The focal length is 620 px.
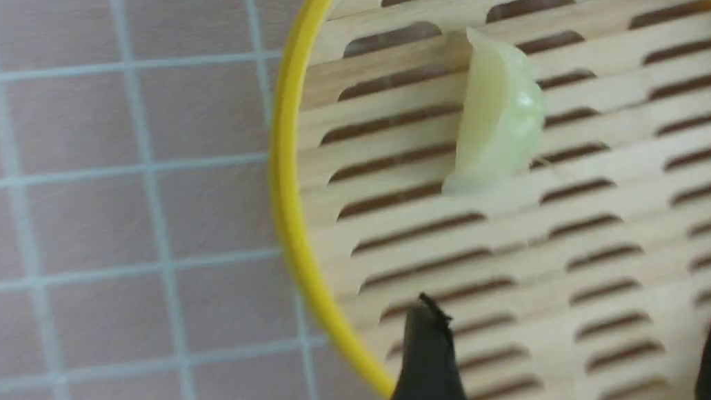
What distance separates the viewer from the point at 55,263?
218 mm

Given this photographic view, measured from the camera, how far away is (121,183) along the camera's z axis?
0.720 feet

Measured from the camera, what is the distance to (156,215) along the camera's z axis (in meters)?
0.222

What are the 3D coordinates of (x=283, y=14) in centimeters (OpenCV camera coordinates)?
(-2.6, -6.8, 22.6)

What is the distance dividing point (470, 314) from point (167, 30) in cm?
14.5

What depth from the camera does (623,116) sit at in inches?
8.46

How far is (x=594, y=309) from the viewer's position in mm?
220

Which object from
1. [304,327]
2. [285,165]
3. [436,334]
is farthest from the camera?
[304,327]

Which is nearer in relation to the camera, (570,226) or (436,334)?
(436,334)

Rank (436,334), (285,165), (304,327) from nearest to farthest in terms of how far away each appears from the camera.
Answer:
(436,334), (285,165), (304,327)

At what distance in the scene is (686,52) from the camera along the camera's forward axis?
23.5cm

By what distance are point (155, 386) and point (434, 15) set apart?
0.534ft

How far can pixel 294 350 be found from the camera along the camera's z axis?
232 mm

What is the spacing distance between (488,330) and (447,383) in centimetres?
13.0

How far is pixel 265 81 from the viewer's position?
226 mm

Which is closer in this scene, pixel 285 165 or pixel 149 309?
pixel 285 165

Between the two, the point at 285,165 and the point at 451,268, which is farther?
the point at 451,268

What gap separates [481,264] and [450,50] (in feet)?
0.237

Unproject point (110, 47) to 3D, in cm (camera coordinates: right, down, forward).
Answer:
(-8.6, -5.3, 21.6)

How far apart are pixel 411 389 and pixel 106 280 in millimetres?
163

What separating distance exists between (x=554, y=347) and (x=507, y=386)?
0.070 feet

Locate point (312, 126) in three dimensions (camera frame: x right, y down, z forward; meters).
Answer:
(-0.014, -0.023, 0.198)

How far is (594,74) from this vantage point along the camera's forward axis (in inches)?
8.41
